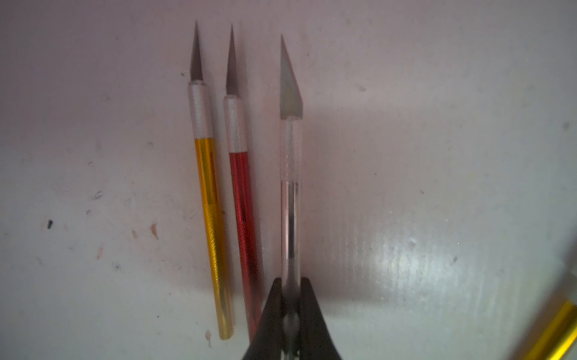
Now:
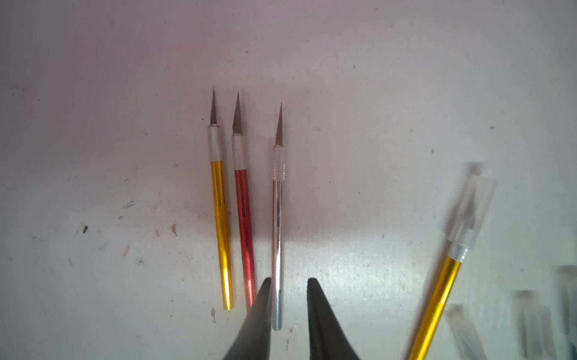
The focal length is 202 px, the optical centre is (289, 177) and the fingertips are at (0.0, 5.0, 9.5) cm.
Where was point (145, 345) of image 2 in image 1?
out of view
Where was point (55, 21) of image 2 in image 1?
out of view
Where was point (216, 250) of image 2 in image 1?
[207, 262]
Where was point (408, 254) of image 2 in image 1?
[494, 288]
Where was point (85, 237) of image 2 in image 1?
[51, 233]
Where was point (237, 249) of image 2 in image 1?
[235, 260]
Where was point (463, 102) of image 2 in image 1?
out of view
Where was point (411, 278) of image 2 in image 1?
[494, 322]
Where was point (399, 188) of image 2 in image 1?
[493, 186]
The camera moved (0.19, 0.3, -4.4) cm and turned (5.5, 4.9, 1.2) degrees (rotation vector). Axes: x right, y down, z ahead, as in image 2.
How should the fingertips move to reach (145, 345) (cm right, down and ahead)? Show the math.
Match in image 1: out of view, so can't triangulate
Estimated depth ≈ 14.8 cm
Right of the camera ≈ -10.6 cm
Down from the camera ≈ 11.6 cm
From the fingertips = (right, down, depth) − fingertips = (-10.6, 11.6, 14.8) − (0.0, 5.0, 9.5) = (-10.6, 6.6, 5.3) cm
Between the fingers? no
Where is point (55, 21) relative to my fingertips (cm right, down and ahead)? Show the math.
Match in image 1: out of view, so can't triangulate
Estimated depth ≈ 12.8 cm
Right of the camera ≈ -14.9 cm
Down from the camera ≈ -9.3 cm
From the fingertips = (right, down, depth) − fingertips = (-14.9, -9.3, 12.8) − (0.0, 5.0, 9.5) = (-14.9, -14.3, 3.3) cm
Between the fingers? no
